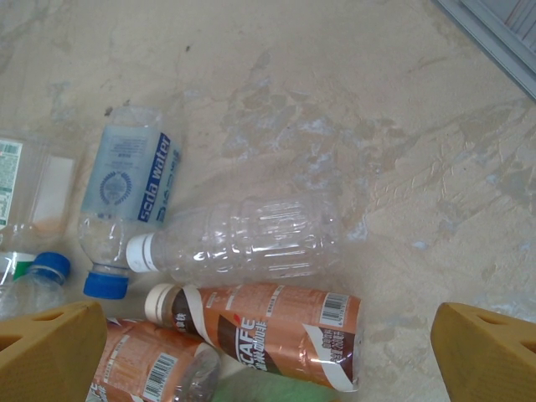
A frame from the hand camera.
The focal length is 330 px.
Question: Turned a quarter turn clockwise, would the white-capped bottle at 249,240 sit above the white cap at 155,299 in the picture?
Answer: no

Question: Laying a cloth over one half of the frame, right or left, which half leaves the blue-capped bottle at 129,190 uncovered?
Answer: right

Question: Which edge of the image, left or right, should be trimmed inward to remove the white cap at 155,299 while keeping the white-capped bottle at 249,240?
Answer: left

